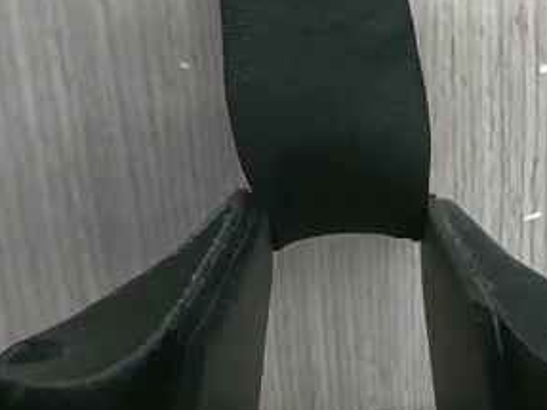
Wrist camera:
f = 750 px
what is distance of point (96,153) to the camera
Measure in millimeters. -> 168 mm from the camera.
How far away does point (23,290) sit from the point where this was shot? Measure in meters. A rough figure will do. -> Around 0.18 m.
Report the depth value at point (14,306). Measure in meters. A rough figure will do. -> Somewhere near 0.18 m.
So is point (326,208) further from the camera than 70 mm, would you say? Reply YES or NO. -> YES.
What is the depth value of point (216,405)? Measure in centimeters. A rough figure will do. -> The depth is 9 cm.
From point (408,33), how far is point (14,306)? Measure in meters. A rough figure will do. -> They're about 0.11 m apart.
